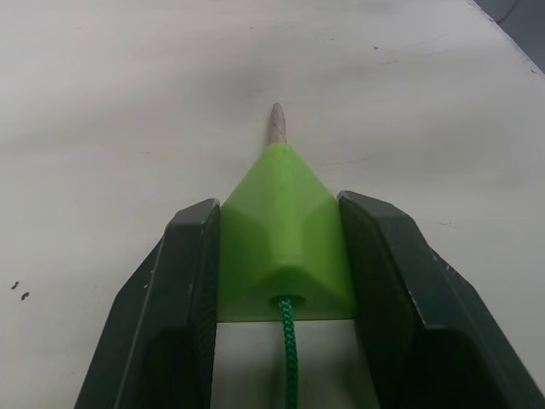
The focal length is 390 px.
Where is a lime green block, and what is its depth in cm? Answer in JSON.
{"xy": [283, 249], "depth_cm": 7.4}
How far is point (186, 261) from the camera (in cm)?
6.7
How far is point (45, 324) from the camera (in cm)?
8.9
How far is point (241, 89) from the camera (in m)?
0.134
